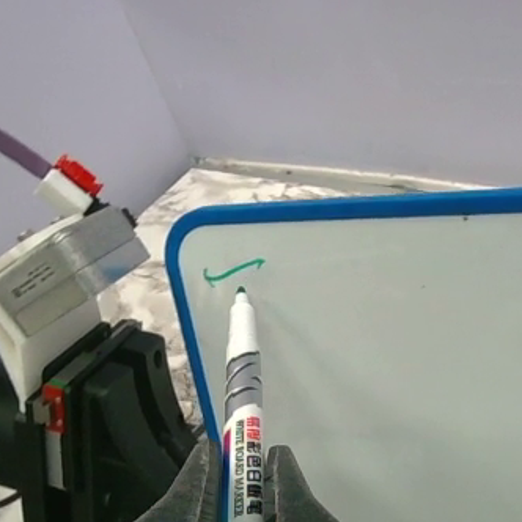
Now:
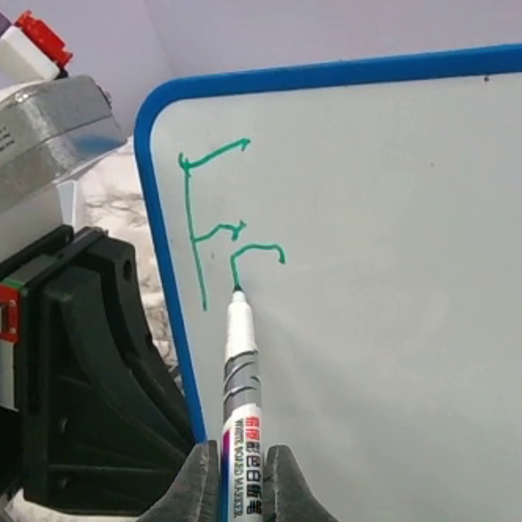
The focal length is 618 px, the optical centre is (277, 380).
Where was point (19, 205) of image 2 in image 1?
[65, 316]
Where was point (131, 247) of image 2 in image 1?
[161, 339]
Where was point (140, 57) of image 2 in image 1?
[172, 136]
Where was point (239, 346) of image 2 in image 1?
moved
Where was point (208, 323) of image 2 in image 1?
hidden
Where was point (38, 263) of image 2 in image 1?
[79, 362]
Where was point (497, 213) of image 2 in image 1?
[483, 327]
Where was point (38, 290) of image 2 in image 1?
[79, 387]
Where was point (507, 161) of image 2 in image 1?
[488, 285]
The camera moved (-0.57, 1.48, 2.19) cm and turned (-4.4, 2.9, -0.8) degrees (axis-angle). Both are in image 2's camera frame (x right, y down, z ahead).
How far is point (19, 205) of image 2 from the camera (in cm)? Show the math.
Match in image 1: (65, 316)
Lens distortion: small
With the camera's turn undone = (65, 316) rotated by (4.4, -2.9, 0.8) degrees = (28, 263)
Disparity in y = 263 - 205 = 58 px
Pixels from centre = 263 - 380 = -117 px
Depth = (focal length * move down - pixels from centre * move ahead) / disparity = (618 * 1.48 - (-117) * 2.19) / 58 = (914.64 - (-256.23)) / 58 = 1170.87 / 58 = 20.2 cm
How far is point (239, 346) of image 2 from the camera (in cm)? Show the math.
Match in image 1: it moved, so can't triangulate
Estimated depth: about 17.1 cm
